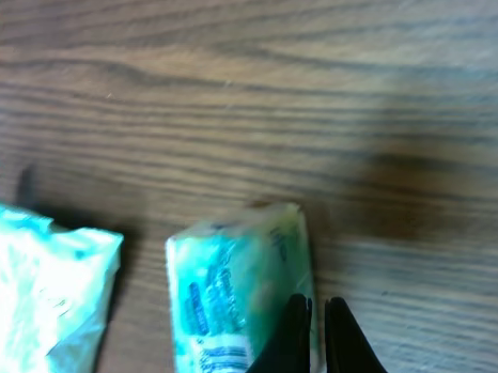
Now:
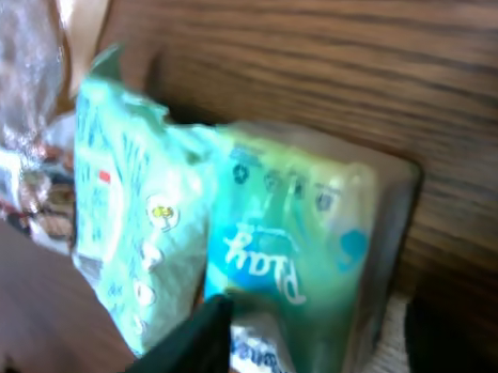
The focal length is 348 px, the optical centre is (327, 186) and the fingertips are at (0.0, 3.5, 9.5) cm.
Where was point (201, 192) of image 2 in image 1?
[90, 280]
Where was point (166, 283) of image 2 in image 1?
[63, 363]
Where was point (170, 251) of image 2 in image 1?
[65, 334]
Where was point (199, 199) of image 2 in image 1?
[88, 285]
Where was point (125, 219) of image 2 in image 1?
[13, 318]
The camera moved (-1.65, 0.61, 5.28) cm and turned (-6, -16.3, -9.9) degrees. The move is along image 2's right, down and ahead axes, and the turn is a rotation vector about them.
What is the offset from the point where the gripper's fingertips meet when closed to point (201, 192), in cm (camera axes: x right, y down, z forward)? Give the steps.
Same point in image 1: (90, 280)
Lens distortion: small
Without the rotation = (90, 280) rotated by (6, 16.3, 9.9) degrees = (209, 204)
Parallax in y = 204 − 192 = 12 px
Pixels from centre = 204 − 186 = 18 px
Depth = (focal length × move down − pixels from centre × move ahead) ÷ parallax = (348 × 0.61 − 18 × 5.28) ÷ 12 = (212.28 − 95.04) ÷ 12 = 117.24 ÷ 12 = 9.8 cm
Right of the camera = (x − centre x) × depth ÷ focal length = (201 − 327) × 9.8 ÷ 348 = -3.5 cm
Down from the camera = (y − centre y) × depth ÷ focal length = (192 − 186) × 9.8 ÷ 348 = 0.2 cm
Offset = (right, down, depth) − fingertips = (-3.5, 0.2, 9.8) − (0.0, 3.5, 9.5) = (-3.5, -3.3, 0.3) cm
Between the fingers? no
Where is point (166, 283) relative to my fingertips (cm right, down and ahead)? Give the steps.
Same point in image 1: (63, 363)
Lens distortion: small, but there's too little parallax to triangulate reliably
Depth by eye ≈ 12.5 cm
Right of the camera = (x − centre x) × depth ÷ focal length = (166 − 327) × 12.5 ÷ 348 = -5.8 cm
Down from the camera = (y − centre y) × depth ÷ focal length = (283 − 186) × 12.5 ÷ 348 = 3.5 cm
Offset = (right, down, depth) − fingertips = (-5.8, 3.5, 12.5) − (0.0, 3.5, 9.5) = (-5.8, 0.0, 3.0) cm
Between the fingers? no
